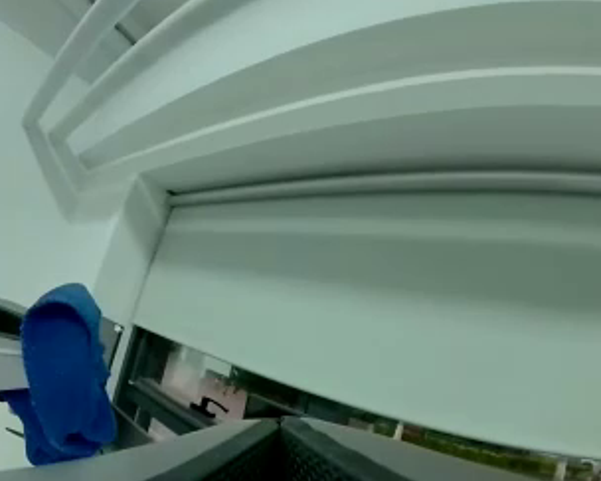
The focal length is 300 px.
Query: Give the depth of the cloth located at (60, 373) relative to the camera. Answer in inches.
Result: 5.2
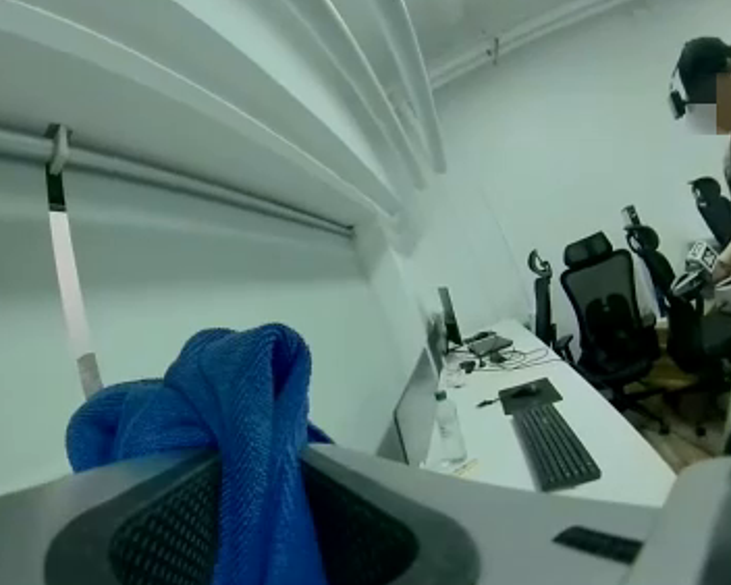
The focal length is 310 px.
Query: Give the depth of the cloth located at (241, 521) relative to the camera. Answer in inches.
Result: 3.3
